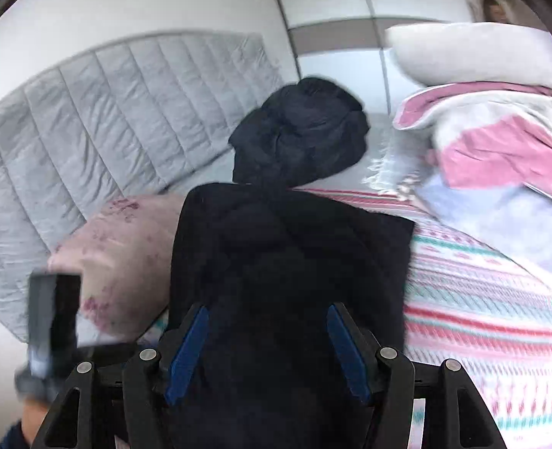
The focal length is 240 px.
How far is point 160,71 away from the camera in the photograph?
2.261ft

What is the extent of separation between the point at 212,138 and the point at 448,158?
0.840 meters

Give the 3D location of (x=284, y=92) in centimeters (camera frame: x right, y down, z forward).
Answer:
(2.7, -36.9, 58.5)

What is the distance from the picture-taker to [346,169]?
0.646m

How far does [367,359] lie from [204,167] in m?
0.893

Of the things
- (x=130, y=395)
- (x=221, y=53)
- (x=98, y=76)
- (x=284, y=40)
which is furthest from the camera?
(x=284, y=40)

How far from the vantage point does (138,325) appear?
1.123ft

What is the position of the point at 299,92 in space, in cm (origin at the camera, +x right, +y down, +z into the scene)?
(6.6, -35.9, 56.5)

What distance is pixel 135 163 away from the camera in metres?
0.644

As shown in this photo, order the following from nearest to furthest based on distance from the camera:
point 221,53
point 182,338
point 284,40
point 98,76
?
point 182,338 → point 98,76 → point 221,53 → point 284,40

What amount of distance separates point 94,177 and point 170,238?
0.403 metres

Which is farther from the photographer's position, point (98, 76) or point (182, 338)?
point (98, 76)

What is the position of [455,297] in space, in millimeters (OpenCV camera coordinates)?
(276, 104, 271)

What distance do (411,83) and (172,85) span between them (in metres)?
1.607

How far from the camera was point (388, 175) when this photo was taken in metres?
0.574

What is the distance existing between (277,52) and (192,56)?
30.16 inches

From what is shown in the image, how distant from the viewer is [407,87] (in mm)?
1350

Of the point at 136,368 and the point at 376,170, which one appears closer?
the point at 136,368

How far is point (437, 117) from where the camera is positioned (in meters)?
0.282

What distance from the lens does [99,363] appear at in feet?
0.553

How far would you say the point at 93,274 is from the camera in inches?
11.63

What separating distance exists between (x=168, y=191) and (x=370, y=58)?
1707mm
